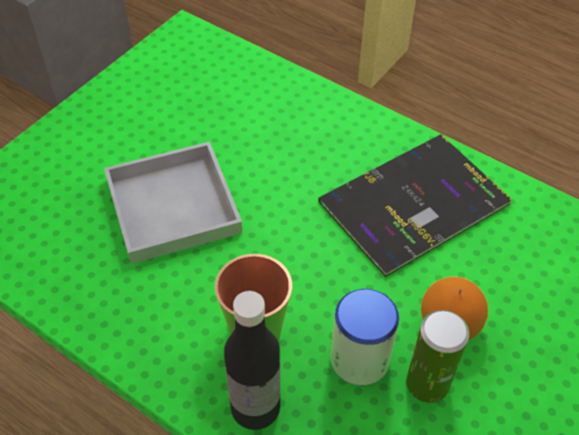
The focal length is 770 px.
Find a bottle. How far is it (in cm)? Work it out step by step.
Location: (252, 365)
Edges: (224, 360), (280, 360)
Apparent span = 280 - 224 = 56 px
Physical span ≈ 5.8 cm
Depth = focal length × physical span / apparent span = 770 × 5.8 / 56 = 79.8 cm
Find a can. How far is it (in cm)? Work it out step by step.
Location: (364, 336)
Edges: (333, 333), (394, 340)
Apparent span = √((394 - 333)² + (340 - 333)²) = 61 px
Physical span ≈ 7.0 cm
Depth = focal length × physical span / apparent span = 770 × 7.0 / 61 = 88.4 cm
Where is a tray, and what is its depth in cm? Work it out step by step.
Location: (172, 202)
Edges: (118, 215), (226, 185)
Apparent span = √((226 - 118)² + (215 - 185)²) = 112 px
Physical span ≈ 16.0 cm
Depth = focal length × physical span / apparent span = 770 × 16.0 / 112 = 110.0 cm
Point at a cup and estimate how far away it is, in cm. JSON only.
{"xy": [258, 280], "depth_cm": 96.3}
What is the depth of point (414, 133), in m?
1.213
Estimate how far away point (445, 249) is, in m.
1.075
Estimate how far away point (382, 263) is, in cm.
104.7
